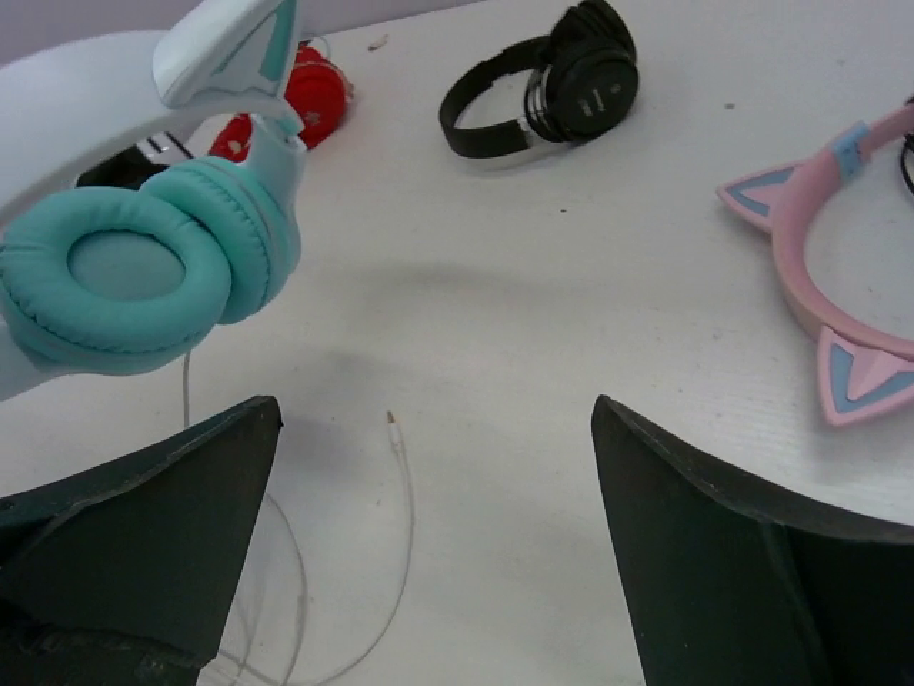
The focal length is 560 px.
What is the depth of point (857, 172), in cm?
32.7
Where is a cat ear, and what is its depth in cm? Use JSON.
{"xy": [750, 196], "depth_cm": 32.5}
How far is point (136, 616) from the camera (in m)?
0.09
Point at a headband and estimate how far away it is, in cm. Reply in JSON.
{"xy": [864, 363], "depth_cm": 24.0}
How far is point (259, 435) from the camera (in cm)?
13.7
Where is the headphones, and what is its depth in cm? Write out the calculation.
Location: (581, 86)
Edge pixels: (456, 151), (632, 42)
Apparent size = √((632 - 456)² + (151 - 42)²) = 207 px
True size ≈ 15.3 cm
Depth = focal length · true size / apparent size = 560 · 15.3 / 207 = 41.4 cm
